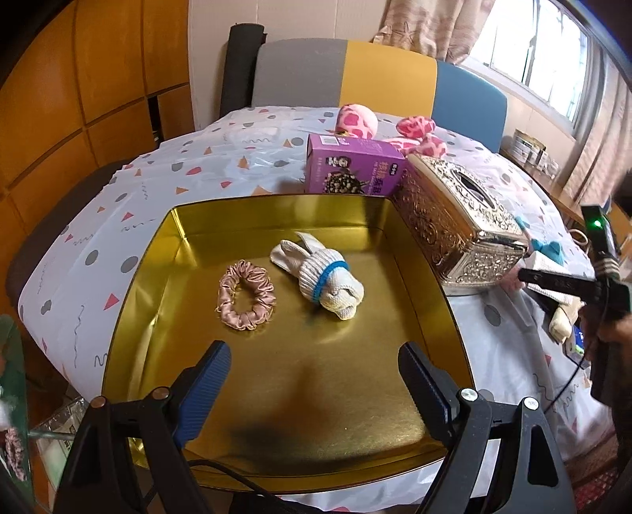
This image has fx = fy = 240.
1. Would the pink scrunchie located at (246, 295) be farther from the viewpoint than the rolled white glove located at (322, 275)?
yes
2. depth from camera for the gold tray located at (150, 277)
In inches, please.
approximately 8.5 inches
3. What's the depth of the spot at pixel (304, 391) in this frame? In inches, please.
approximately 7.3 inches
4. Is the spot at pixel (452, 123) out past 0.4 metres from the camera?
yes
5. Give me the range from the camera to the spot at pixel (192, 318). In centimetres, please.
approximately 22.2 centimetres
